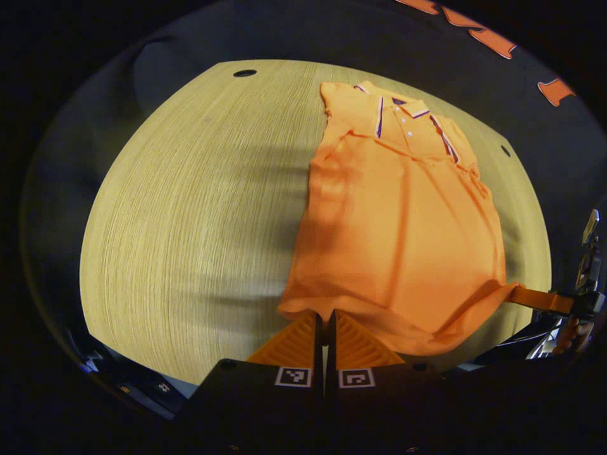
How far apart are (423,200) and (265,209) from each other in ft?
0.657

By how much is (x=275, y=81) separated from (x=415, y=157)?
32.7 centimetres

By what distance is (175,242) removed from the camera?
0.191 meters

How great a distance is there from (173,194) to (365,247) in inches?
9.27

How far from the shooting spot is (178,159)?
22.9cm

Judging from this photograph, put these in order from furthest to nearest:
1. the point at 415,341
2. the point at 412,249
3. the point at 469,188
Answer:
the point at 469,188
the point at 412,249
the point at 415,341

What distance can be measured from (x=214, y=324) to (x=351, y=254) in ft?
0.531

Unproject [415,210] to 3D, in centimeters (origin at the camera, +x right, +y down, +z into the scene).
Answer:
(13.8, -2.4, 22.3)

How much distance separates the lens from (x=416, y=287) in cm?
18.8

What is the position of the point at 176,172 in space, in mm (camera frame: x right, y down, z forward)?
(-171, -83, 222)

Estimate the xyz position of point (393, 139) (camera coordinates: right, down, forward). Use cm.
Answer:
(13.6, -15.7, 26.5)

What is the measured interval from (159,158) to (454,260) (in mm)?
443

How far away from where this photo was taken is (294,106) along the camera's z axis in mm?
279

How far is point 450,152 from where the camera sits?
0.888 feet

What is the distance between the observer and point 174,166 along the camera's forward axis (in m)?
0.225

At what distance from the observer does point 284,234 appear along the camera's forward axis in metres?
0.205

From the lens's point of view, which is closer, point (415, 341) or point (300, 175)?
point (415, 341)

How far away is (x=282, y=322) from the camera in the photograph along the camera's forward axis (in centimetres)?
17.4

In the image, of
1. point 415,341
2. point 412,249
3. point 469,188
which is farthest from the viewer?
point 469,188

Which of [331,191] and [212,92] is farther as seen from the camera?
[212,92]

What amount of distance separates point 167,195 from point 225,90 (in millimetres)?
278

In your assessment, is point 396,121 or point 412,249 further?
point 396,121

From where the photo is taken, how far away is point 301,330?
10.9 centimetres
